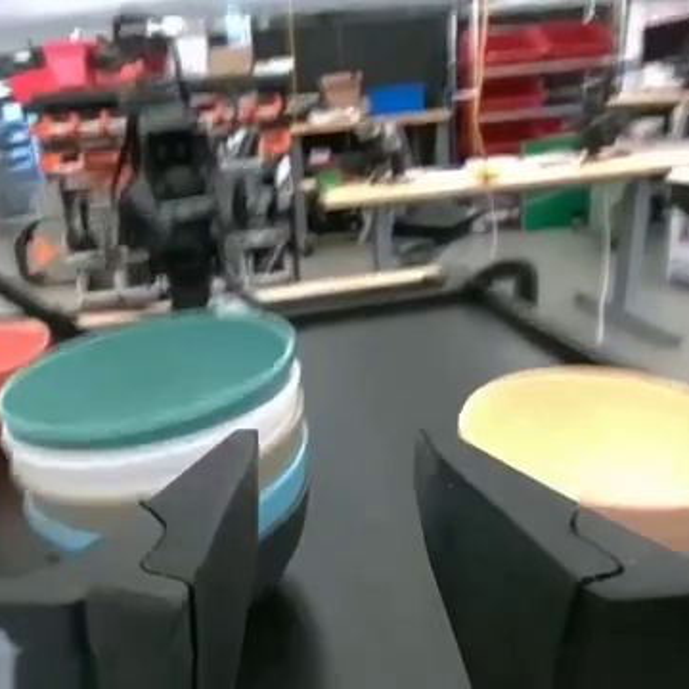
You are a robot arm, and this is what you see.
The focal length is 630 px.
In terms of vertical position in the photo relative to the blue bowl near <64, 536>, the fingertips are further up.
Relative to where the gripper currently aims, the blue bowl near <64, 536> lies 103 mm left and 111 mm down.
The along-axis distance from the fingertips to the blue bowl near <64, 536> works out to 123 mm.
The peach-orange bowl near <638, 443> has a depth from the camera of 391 mm.
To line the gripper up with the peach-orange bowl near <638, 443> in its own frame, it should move 215 mm right and 137 mm down.
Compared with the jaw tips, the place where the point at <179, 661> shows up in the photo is lower.
